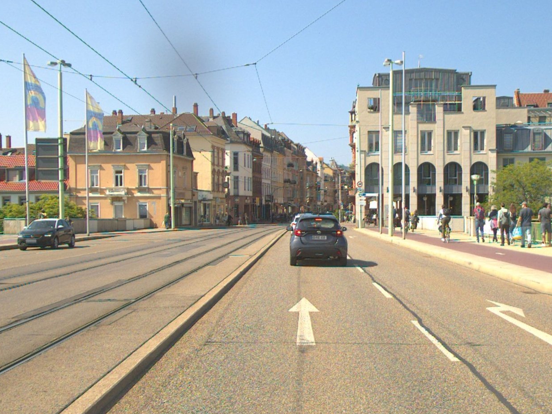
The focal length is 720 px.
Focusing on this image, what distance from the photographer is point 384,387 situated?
6.35 m

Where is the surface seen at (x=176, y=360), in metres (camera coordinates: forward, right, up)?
(7.58, -1.04, -1.53)

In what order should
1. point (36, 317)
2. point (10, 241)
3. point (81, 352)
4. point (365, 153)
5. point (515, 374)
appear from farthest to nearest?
point (365, 153), point (10, 241), point (36, 317), point (81, 352), point (515, 374)

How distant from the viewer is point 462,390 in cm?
634

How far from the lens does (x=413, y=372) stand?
6953 mm

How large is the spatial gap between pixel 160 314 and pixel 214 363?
117 inches

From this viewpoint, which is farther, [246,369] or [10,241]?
[10,241]

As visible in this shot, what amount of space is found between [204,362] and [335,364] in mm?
1360

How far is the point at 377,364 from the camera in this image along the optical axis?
24.3 ft

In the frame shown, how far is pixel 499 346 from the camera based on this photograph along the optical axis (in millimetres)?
8354

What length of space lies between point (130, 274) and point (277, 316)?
7.92 metres

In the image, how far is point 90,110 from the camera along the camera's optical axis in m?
52.4

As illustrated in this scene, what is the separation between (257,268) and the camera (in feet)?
66.6

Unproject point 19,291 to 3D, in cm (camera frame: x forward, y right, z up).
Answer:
(1418, -491, -155)

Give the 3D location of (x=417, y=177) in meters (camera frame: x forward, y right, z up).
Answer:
(78.06, 15.39, 3.10)

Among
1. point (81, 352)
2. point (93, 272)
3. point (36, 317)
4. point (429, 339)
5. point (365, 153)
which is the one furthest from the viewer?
point (365, 153)

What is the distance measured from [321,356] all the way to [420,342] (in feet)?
4.86

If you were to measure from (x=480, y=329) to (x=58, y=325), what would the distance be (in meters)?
5.59

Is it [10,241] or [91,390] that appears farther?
[10,241]

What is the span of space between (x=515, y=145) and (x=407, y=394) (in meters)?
76.7

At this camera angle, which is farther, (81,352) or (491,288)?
(491,288)

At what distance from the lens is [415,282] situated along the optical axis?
16.5 metres

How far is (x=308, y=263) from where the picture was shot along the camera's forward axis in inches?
884
